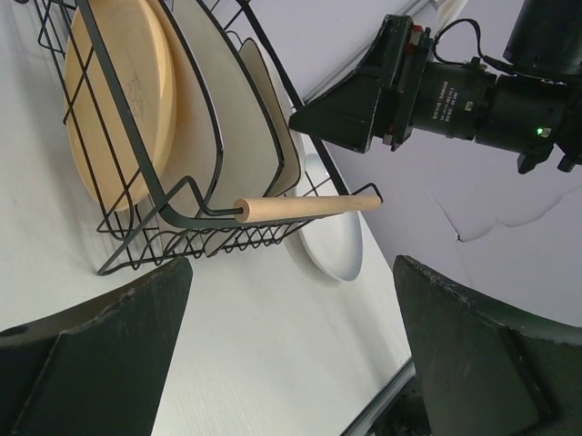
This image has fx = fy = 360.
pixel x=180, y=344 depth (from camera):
38 cm
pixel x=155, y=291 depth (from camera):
11 cm
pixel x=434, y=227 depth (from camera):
86 cm
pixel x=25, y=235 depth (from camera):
32 cm
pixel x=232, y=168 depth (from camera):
31 cm
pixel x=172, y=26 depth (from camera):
26 cm
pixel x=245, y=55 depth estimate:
34 cm
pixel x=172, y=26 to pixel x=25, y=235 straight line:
23 cm
